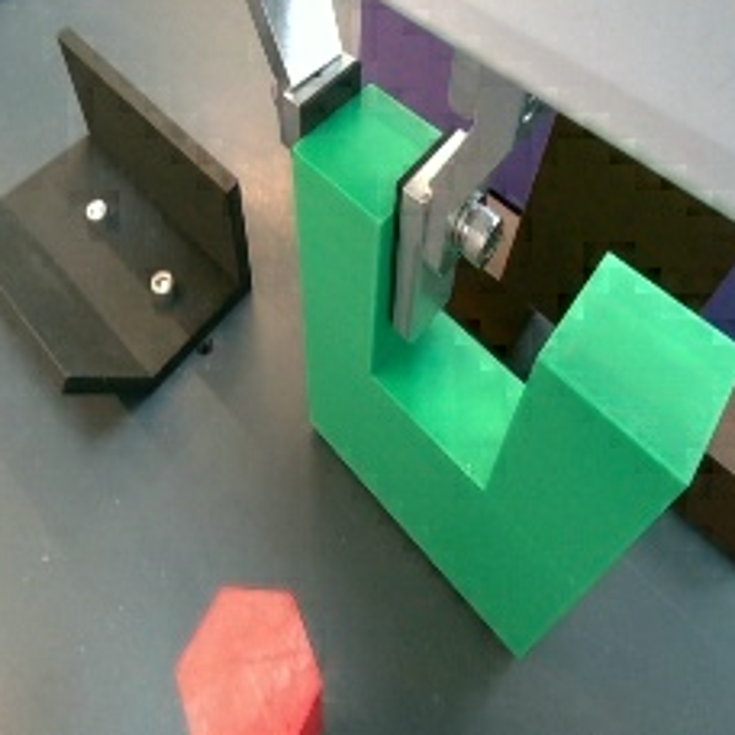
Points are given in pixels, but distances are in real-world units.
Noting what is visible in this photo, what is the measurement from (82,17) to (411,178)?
12.24 inches

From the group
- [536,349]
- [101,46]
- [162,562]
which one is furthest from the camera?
[101,46]

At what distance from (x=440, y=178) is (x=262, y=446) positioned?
118 millimetres

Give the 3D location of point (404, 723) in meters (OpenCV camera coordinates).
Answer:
(0.012, 0.088, 0.164)

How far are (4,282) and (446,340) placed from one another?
0.166 meters

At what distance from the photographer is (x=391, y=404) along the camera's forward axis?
153 mm

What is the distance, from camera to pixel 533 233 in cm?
18.5

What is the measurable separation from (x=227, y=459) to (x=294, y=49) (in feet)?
0.392

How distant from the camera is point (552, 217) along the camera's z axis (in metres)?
0.176

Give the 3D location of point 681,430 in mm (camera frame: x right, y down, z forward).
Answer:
(60, 9, 98)

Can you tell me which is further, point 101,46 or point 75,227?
point 101,46

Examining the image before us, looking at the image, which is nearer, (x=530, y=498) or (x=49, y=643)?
(x=530, y=498)

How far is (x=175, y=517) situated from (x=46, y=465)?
0.056m

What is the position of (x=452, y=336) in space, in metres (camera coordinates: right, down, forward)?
(0.027, -0.007, 0.161)

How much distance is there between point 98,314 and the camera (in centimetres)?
21.3

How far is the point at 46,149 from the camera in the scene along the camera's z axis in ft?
0.868

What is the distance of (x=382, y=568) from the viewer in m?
0.185

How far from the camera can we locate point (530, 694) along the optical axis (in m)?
0.171

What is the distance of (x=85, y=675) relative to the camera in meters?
0.162

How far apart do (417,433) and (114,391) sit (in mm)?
119

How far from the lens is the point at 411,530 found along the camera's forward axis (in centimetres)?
18.5

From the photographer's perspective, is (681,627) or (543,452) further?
(681,627)

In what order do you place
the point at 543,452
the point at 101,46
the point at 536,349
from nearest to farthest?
the point at 543,452, the point at 536,349, the point at 101,46
